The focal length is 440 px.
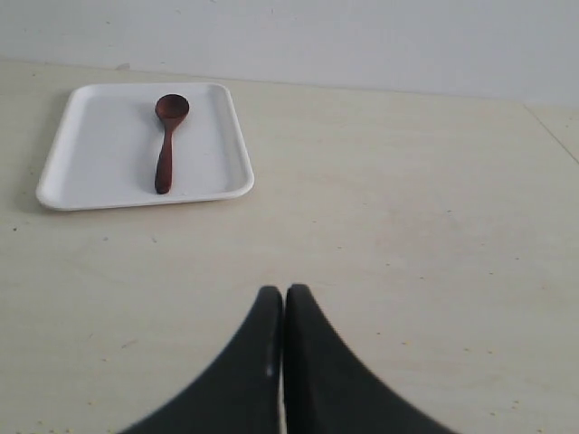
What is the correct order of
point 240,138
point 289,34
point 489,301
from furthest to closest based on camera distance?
point 289,34, point 240,138, point 489,301

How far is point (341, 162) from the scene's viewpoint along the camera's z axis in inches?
19.72

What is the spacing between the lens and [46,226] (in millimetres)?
383

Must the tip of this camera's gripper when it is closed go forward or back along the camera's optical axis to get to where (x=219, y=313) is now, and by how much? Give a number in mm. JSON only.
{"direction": "forward", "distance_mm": 204}

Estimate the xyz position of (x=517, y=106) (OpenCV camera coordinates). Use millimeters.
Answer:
(337, -135, 661)

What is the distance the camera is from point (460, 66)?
2.113 feet

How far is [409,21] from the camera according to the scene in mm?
603

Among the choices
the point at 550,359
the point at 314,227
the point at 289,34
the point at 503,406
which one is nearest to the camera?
the point at 503,406

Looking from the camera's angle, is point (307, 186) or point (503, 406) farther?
point (307, 186)

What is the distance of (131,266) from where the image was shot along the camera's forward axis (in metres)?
0.354

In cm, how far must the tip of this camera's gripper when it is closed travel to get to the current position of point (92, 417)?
20.4

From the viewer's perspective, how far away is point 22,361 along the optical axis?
0.934ft

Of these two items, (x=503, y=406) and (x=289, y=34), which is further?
(x=289, y=34)

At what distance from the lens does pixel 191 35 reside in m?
0.621

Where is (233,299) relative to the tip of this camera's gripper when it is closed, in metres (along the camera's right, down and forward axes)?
(-0.040, 0.045, 0.215)

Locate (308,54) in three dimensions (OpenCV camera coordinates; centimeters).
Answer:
(2.9, -20.4, 63.6)

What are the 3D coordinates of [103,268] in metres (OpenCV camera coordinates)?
(-0.144, 0.055, 0.350)

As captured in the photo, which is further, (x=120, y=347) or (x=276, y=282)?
(x=276, y=282)

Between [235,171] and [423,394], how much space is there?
273 mm

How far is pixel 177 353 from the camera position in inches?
11.67

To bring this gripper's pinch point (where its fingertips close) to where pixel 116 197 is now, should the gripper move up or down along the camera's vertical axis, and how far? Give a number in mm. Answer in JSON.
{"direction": "up", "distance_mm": 32}

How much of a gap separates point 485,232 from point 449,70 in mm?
316

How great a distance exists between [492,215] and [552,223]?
57 mm

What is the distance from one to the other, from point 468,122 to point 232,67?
0.339m

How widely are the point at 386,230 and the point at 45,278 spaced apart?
0.938 ft

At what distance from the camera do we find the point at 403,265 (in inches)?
14.93

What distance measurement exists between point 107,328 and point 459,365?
0.242 metres
